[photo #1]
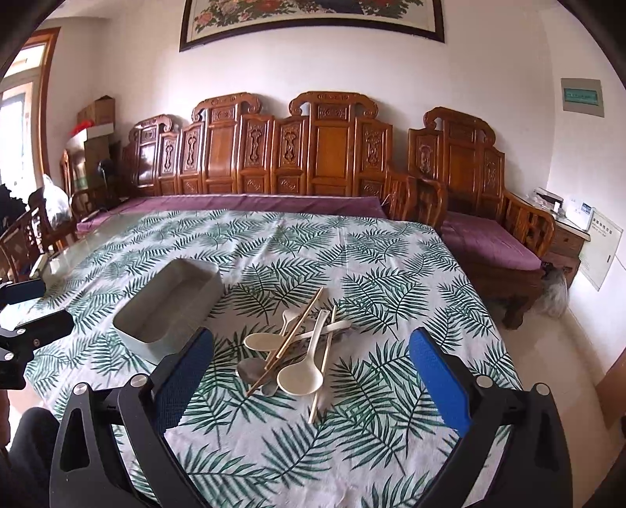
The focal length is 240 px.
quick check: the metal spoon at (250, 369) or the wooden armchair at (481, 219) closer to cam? The metal spoon.
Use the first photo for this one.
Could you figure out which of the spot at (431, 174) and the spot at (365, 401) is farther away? The spot at (431, 174).
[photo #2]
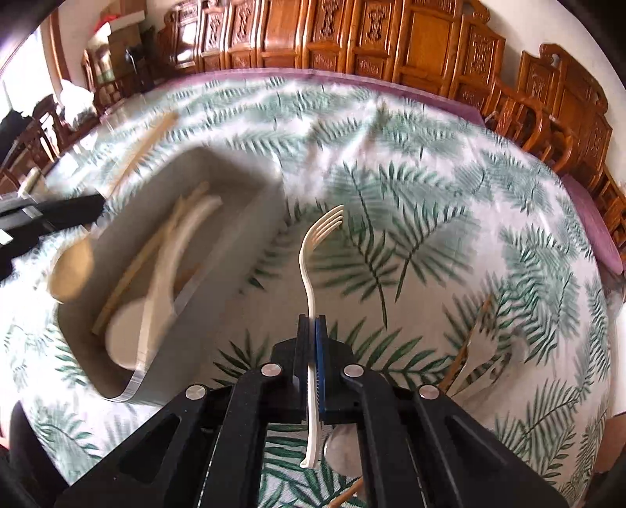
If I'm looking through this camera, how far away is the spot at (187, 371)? 0.132 m.
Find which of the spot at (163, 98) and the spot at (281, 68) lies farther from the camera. The spot at (281, 68).
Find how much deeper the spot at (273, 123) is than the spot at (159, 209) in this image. 0.121 m.
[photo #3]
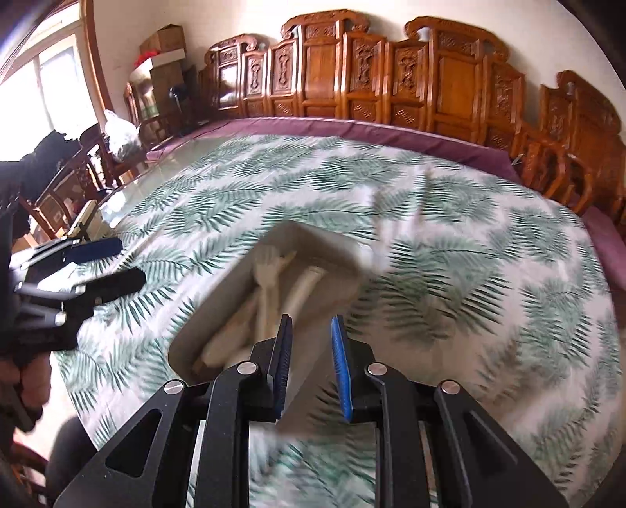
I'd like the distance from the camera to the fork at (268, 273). 0.275 m.
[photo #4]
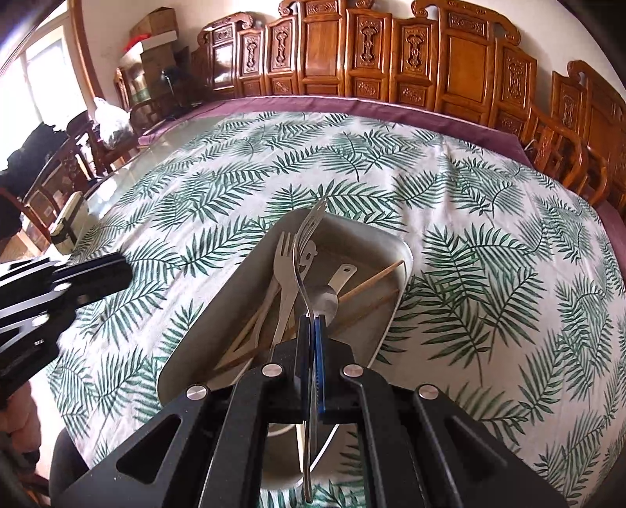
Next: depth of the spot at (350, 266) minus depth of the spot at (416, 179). -0.091 m.
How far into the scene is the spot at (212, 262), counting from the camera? 0.264 m.
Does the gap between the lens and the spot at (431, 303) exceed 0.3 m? No.
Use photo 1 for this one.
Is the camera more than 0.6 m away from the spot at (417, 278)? No.
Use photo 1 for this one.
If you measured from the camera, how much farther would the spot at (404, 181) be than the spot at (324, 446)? 0.663 m.
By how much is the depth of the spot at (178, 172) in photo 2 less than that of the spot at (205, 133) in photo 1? 1.131 m.
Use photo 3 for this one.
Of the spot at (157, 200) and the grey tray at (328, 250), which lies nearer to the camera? The grey tray at (328, 250).
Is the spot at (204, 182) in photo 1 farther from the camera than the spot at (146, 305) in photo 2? Yes.
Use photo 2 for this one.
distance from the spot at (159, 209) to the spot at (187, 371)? 0.154 m.
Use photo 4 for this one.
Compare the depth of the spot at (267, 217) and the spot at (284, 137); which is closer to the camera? The spot at (267, 217).
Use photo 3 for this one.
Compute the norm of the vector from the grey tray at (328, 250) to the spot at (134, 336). 0.285 m.
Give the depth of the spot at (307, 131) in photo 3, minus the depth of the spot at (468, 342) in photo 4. 0.798 m.
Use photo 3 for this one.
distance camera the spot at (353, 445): 0.164 m.
